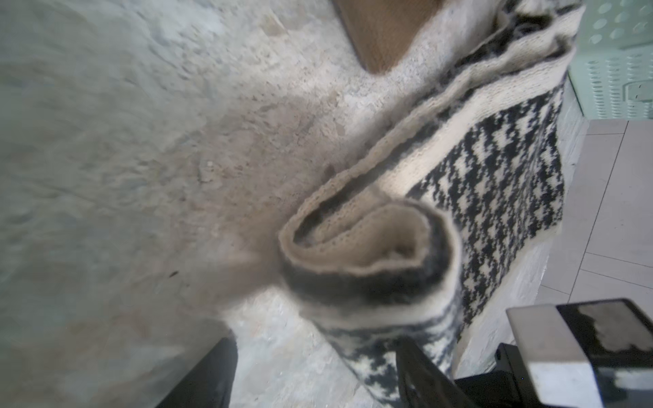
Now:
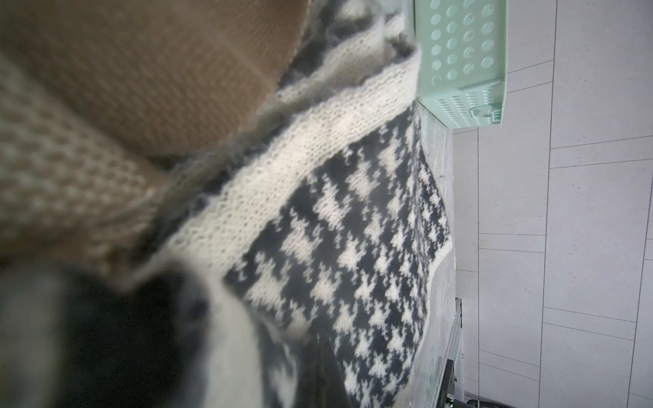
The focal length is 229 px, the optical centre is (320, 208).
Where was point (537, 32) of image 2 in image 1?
out of view
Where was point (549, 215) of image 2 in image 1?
out of view
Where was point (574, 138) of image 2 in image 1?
out of view
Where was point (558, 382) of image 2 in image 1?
out of view
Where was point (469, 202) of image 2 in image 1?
[583, 215]
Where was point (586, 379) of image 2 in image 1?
out of view
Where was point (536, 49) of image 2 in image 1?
out of view
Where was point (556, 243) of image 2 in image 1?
out of view
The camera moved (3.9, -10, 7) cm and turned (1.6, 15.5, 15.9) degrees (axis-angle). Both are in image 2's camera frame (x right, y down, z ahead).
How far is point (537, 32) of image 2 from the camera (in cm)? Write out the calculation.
In image 1: out of view, so can't triangulate
Depth by eye ≈ 49.3 cm
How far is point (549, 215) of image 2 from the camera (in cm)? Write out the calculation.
In image 1: out of view, so can't triangulate
Depth by eye ≈ 52.4 cm
